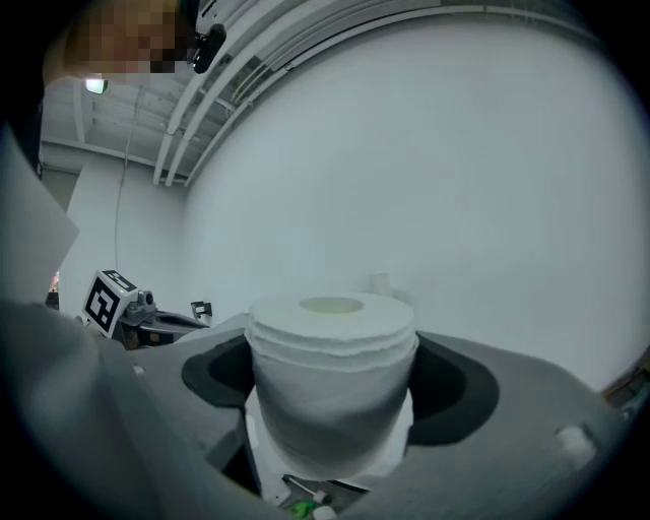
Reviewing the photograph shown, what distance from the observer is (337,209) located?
1.509 feet

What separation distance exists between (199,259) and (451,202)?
1.574 metres

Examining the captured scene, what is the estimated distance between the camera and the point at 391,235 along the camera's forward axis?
374 millimetres

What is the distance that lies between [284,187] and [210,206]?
89.2 centimetres

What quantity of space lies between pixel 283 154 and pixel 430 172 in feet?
2.002

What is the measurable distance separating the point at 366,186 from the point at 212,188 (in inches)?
52.42

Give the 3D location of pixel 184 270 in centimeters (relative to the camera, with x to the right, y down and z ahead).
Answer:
(-159.8, 17.6, 136.1)

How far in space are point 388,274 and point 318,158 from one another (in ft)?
1.554

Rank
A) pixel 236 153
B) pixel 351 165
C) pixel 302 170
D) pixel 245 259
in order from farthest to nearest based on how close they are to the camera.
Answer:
pixel 236 153 → pixel 245 259 → pixel 302 170 → pixel 351 165

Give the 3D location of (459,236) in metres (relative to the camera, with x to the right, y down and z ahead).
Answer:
(0.309, -0.044, 0.290)

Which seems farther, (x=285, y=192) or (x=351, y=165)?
(x=285, y=192)

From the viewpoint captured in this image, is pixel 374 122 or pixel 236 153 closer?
pixel 374 122

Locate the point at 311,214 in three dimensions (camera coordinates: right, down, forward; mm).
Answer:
(-51, -137, 510)

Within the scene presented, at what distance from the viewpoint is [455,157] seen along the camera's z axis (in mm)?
293

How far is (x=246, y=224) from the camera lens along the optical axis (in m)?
0.715

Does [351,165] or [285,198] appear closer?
[351,165]

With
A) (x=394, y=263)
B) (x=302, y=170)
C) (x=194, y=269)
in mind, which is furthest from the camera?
(x=194, y=269)

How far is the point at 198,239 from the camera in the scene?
113.1 cm

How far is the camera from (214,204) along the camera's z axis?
996 mm

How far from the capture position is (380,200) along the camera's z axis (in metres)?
0.395

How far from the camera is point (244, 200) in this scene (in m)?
0.756

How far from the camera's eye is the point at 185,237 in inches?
56.97

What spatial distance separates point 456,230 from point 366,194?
0.254 meters
